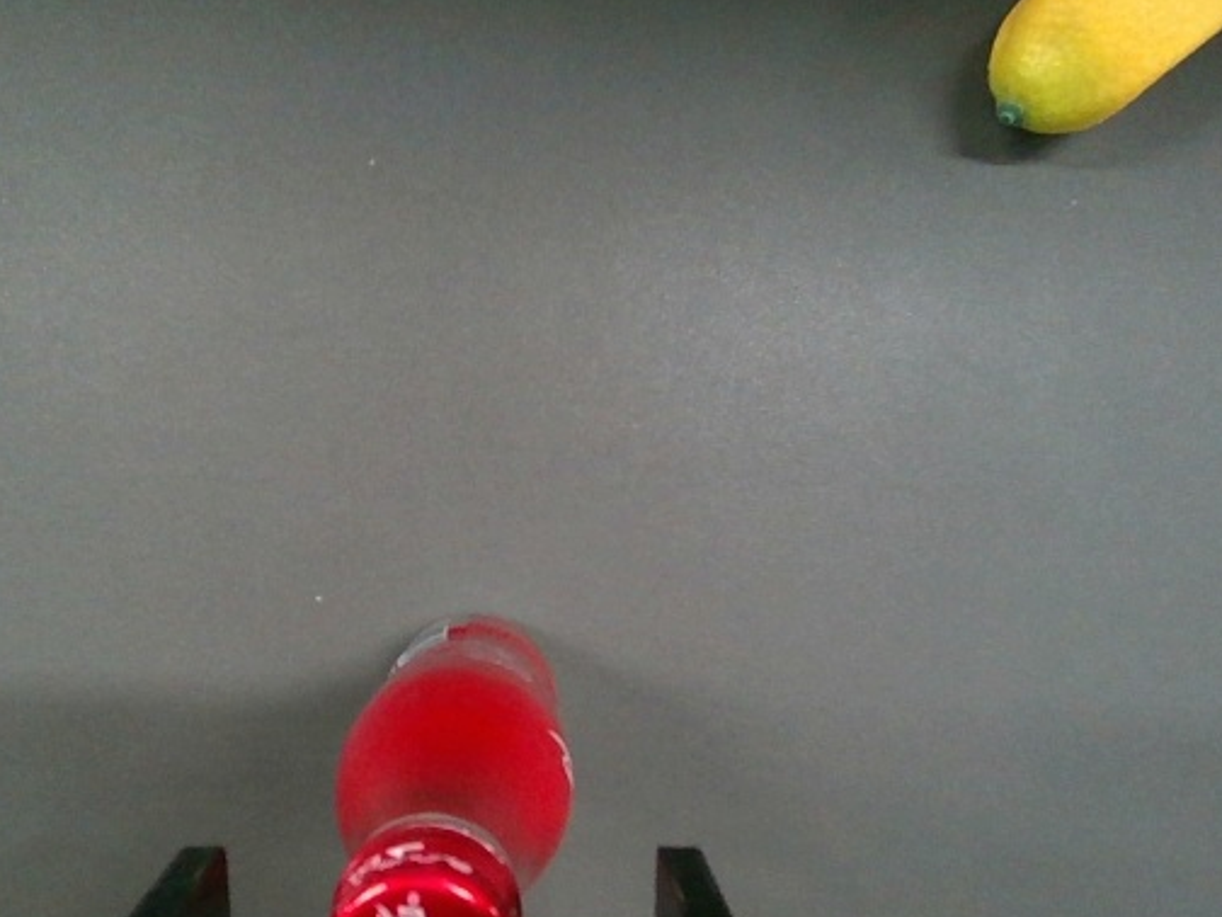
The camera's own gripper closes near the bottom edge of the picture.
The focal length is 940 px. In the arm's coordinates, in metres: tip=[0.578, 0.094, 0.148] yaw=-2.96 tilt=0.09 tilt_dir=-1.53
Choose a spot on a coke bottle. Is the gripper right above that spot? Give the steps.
Coke bottle: at (447, 826)
Going straight down, the gripper lands at: (430, 879)
Offset right in the picture ~ 0.004 m
Offset up in the picture ~ 0.018 m
Picture right, in the arm's axes = (cos(yaw), sin(yaw)) = (cos(-2.96), sin(-2.96)) = (-0.984, -0.181)
Picture up, in the arm's axes = (-sin(yaw), cos(yaw)) = (0.181, -0.984)
Move = offset right * picture right + offset up * picture up = 0.004 * (-0.984, -0.181) + 0.018 * (0.181, -0.984) = (-0.001, -0.018) m
Target = tip + move = (0.578, 0.094) + (-0.001, -0.018) = (0.577, 0.076) m
Length of the move = sqrt((-0.001)**2 + (-0.018)**2) = 0.018 m
Lined up (within 0.02 m)? 0.018 < 0.02, so yes
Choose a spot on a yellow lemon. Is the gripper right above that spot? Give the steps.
Yellow lemon: at (1121, 44)
Going straight down, the gripper lands at: (430, 879)
Offset right in the picture ~ 0.192 m
Offset up in the picture ~ 0.188 m
Picture right, in the arm's axes = (cos(yaw), sin(yaw)) = (cos(-2.96), sin(-2.96)) = (-0.984, -0.181)
Picture up, in the arm's axes = (-sin(yaw), cos(yaw)) = (0.181, -0.984)
Move = offset right * picture right + offset up * picture up = 0.192 * (-0.984, -0.181) + 0.188 * (0.181, -0.984) = (-0.155, -0.220) m
Target = tip + move = (0.578, 0.094) + (-0.155, -0.220) = (0.423, -0.126) m
Length of the move = sqrt((-0.155)**2 + (-0.220)**2) = 0.269 m
Lined up (within 0.02 m)? 0.269 >= 0.02, so no
